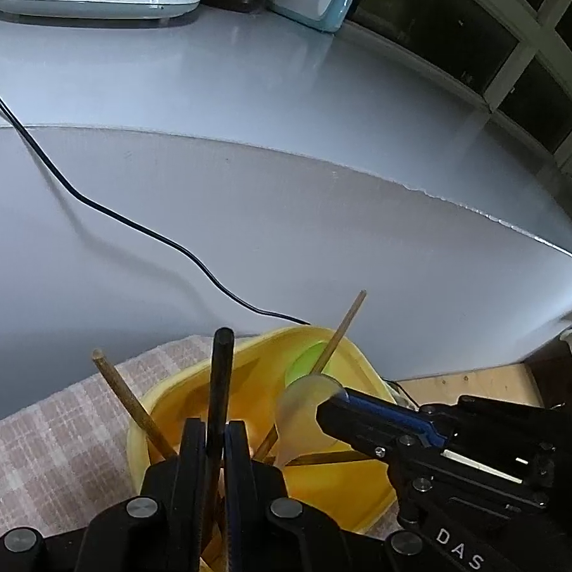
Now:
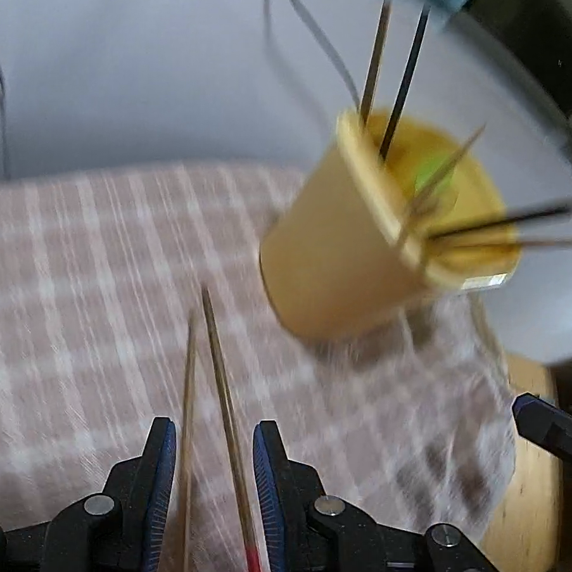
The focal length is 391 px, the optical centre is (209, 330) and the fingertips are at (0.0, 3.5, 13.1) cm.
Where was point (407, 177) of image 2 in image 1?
[272, 376]
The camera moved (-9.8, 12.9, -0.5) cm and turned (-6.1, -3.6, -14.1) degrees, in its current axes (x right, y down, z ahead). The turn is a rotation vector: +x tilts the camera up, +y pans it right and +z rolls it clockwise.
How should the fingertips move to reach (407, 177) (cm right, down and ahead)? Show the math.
Match in image 1: (272, 376)
Lens distortion: too large to triangulate
Depth by eye: about 24.7 cm
Right of the camera: about 14.7 cm
Down from the camera: about -11.4 cm
Offset = (right, down, depth) - fingertips = (14.7, -11.4, 24.7) - (0.0, 3.5, 13.1) = (14.7, -14.9, 11.6) cm
If I closed now, would that point be between the fingertips? no
